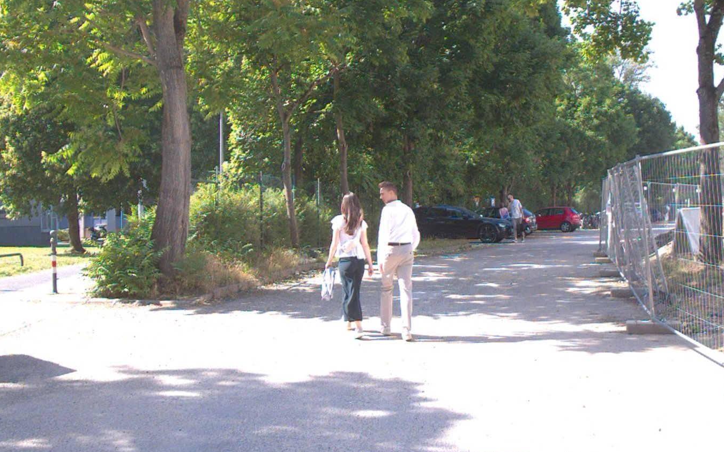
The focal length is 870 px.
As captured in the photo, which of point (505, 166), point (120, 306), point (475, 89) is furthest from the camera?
point (505, 166)

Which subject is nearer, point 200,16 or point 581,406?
point 581,406

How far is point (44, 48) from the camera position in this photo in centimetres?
1576

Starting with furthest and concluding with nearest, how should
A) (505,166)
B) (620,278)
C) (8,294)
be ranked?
(505,166)
(620,278)
(8,294)

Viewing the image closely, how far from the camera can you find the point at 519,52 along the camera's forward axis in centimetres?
2823

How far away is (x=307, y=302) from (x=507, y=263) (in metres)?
8.39

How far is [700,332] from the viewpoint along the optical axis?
32.8 feet

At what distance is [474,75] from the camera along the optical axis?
27171mm

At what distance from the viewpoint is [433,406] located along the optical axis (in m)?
6.70

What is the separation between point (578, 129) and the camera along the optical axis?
6186 centimetres

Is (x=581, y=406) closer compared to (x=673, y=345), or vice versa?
(x=581, y=406)

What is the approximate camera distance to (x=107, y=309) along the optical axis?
13.0 meters

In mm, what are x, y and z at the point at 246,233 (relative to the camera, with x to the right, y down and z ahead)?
(-2505, 145, 18867)

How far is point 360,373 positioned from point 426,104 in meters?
18.3

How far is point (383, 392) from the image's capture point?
7397mm

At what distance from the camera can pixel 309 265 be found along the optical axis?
19.7 meters

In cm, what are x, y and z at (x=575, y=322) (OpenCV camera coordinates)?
(275, 118, 1115)

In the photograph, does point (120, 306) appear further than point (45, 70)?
No

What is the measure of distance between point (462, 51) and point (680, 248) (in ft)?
35.3

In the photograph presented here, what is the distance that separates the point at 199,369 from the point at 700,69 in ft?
34.1

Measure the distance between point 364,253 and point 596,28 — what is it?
10254 mm

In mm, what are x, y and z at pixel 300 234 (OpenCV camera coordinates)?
(-1625, 208, 22855)

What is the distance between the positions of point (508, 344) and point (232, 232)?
363 inches
